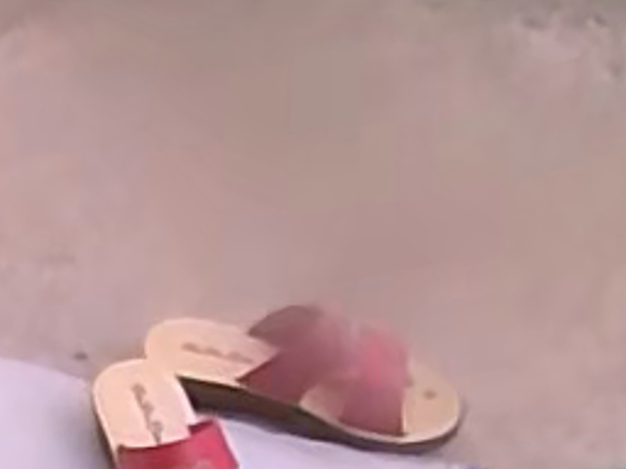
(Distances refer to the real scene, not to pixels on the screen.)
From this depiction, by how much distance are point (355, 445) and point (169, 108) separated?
492 millimetres

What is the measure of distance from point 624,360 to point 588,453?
12.2 cm

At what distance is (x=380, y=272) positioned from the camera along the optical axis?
122.7cm

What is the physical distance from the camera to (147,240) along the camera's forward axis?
1204 mm

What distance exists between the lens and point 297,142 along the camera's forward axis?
53.64 inches

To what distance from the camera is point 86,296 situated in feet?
3.71

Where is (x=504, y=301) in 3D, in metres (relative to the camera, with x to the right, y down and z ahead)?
(0.158, 0.056, 1.211)

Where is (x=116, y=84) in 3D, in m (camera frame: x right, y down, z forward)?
(-0.197, -0.151, 1.404)

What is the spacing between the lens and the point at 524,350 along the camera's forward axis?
1147mm

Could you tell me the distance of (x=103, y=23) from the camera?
150.6 centimetres

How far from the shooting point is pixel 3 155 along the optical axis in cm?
127.9

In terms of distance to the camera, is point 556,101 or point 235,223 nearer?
point 235,223

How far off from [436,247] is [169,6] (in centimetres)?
46.9

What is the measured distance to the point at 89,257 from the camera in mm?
1170

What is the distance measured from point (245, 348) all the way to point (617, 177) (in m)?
0.44

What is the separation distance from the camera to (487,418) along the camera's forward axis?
1048 millimetres

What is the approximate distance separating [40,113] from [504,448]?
22.47 inches

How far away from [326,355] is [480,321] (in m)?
0.22

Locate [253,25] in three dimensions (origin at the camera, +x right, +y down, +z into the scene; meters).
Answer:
(-0.065, -0.224, 1.518)
